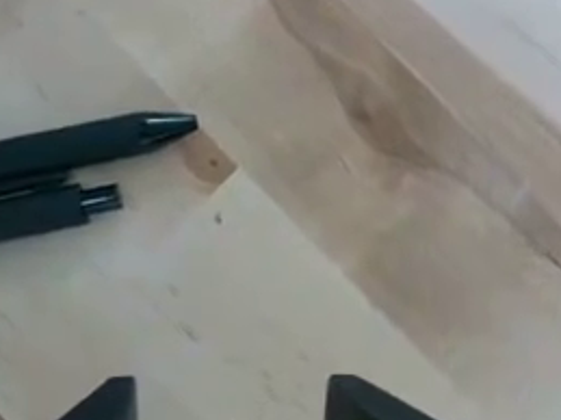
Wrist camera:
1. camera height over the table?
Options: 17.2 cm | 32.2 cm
17.2 cm
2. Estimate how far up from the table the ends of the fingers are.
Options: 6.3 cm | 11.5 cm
6.3 cm
